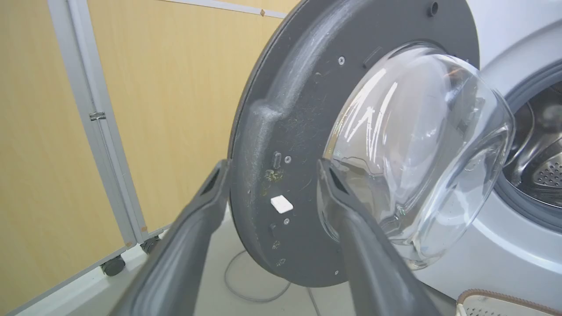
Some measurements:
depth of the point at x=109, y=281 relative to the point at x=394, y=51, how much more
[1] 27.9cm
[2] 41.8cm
2
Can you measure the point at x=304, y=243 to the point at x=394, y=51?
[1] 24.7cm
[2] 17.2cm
1
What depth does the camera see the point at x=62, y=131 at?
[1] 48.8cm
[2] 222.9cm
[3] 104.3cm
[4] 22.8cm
1
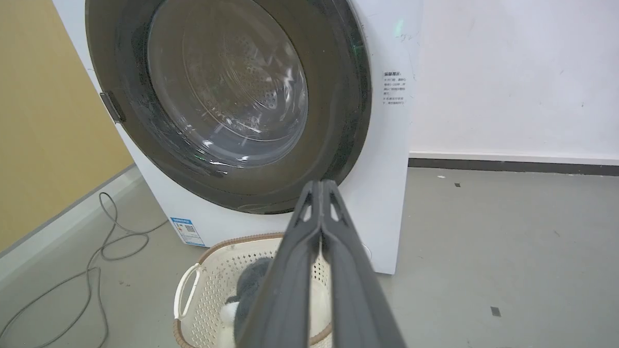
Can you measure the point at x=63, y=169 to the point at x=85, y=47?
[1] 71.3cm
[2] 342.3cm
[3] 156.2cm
1
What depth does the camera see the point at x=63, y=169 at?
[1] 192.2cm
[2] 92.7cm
2
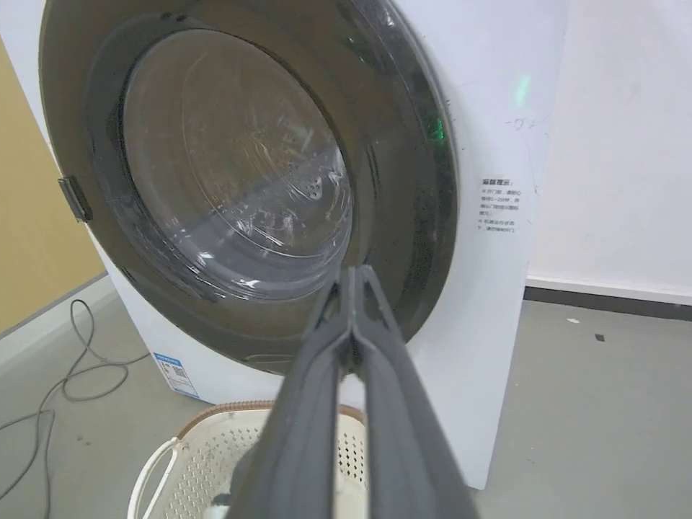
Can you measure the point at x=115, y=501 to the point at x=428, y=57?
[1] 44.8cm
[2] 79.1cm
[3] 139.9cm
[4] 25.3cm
2
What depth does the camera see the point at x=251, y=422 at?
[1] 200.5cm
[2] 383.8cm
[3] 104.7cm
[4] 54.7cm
4
